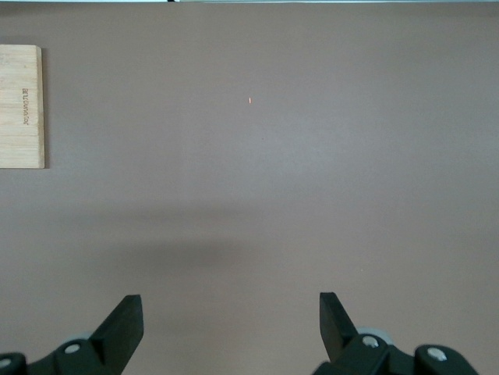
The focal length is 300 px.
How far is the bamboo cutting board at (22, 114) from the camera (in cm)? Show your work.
Physical size ≈ 23.6 cm
Endpoints: (22, 45), (22, 167)
Size in pixels = 167 - 45 = 122 px
Depth = focal length · physical size / size in pixels = 300 · 23.6 / 122 = 58.0 cm
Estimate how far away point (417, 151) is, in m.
0.608
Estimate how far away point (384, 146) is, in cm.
60.8
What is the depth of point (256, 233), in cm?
62.1
